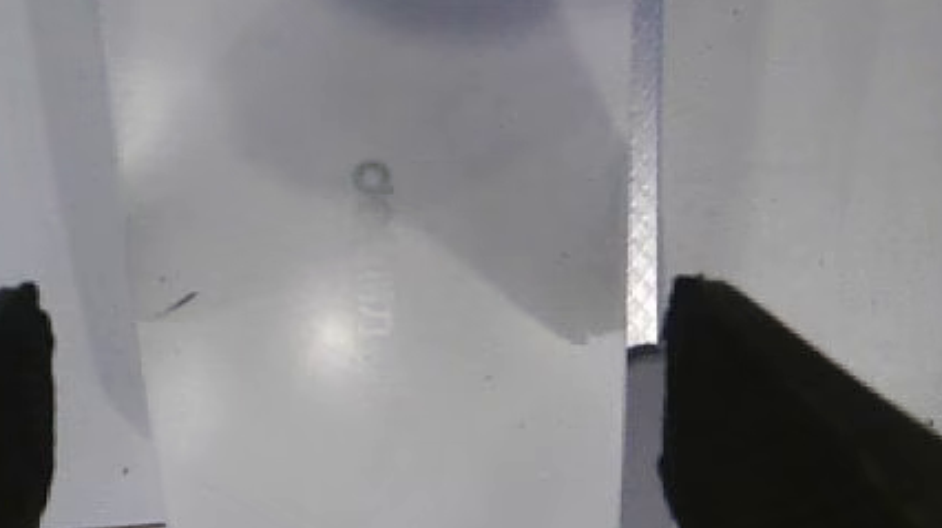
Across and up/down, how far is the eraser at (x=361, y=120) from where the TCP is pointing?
0.001 m to the right / 0.021 m up
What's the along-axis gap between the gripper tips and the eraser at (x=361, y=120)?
about 0.015 m
